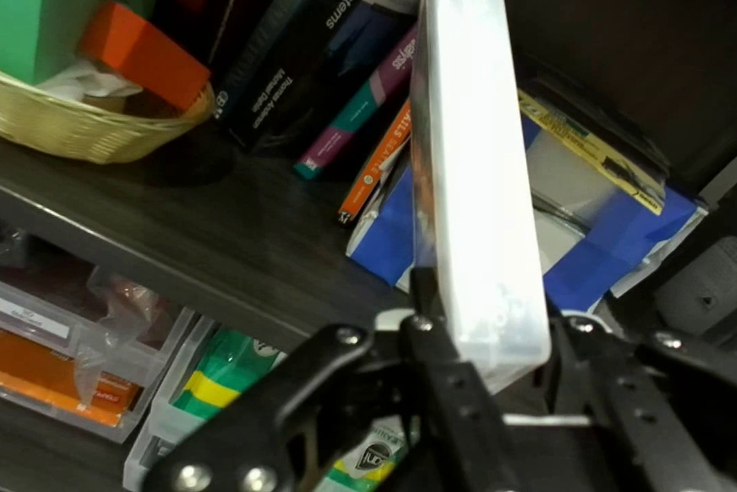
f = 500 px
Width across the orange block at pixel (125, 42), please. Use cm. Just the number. 3.8
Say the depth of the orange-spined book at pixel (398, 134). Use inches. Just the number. 15.6
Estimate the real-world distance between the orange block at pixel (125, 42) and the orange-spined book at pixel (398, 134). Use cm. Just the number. 19.7
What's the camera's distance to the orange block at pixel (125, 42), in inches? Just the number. 12.8
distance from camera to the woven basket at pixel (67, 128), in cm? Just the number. 31.0
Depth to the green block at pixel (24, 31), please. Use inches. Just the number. 11.3
